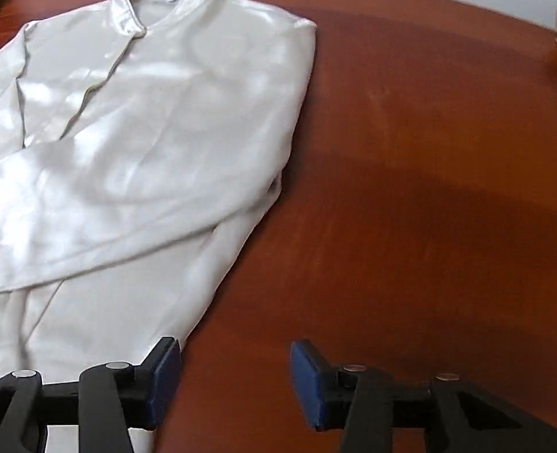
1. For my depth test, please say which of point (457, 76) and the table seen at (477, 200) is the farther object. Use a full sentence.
Of point (457, 76) and the table seen at (477, 200), the one sitting further away is point (457, 76).
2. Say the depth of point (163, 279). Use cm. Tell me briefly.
The distance between the lens and point (163, 279) is 30 cm.
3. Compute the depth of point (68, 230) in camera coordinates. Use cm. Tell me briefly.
The camera's distance to point (68, 230) comes out to 33 cm.
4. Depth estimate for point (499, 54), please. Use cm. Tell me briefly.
The z-distance from the camera to point (499, 54) is 44 cm.
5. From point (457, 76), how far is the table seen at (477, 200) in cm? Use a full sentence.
Measured in 3D, the distance from point (457, 76) to the table seen at (477, 200) is 16 cm.
